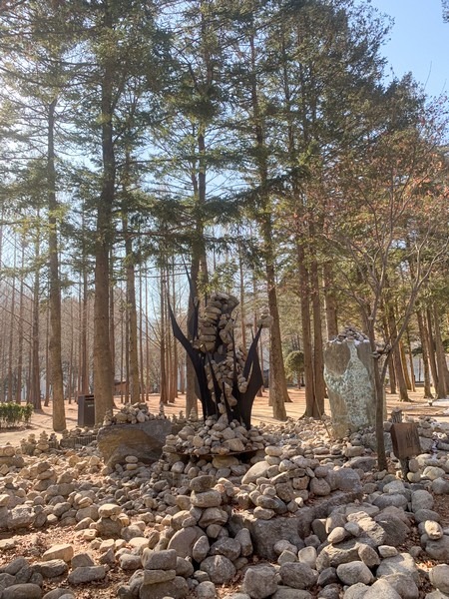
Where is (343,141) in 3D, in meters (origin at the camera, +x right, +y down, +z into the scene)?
(2.83, -3.75, 10.73)

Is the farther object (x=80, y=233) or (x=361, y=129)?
(x=361, y=129)

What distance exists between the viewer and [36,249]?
44.3ft

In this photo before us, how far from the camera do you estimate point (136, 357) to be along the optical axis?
39.6 feet

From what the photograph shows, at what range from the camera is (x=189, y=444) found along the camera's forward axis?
520cm

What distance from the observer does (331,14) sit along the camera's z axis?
11.5 meters

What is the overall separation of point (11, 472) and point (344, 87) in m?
10.9

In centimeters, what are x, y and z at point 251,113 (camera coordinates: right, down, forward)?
(68, -462, 1123)

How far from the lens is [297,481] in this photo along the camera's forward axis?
355 centimetres

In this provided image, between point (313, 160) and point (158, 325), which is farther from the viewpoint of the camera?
point (158, 325)

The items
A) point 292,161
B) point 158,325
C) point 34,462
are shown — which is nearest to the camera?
point 34,462

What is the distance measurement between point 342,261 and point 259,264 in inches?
68.6

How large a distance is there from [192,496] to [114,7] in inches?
206

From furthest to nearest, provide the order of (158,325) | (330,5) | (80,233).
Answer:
(158,325) → (330,5) → (80,233)

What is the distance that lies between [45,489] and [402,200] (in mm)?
5612

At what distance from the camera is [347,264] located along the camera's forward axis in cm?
970

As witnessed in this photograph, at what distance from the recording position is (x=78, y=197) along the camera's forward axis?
816 cm

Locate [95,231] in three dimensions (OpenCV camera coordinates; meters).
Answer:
(-2.35, -1.25, 8.25)

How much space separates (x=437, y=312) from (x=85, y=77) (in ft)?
44.5

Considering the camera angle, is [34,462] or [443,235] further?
[443,235]

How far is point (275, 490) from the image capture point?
132 inches

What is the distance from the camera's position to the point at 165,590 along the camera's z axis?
2533 millimetres

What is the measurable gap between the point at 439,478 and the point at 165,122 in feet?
24.6
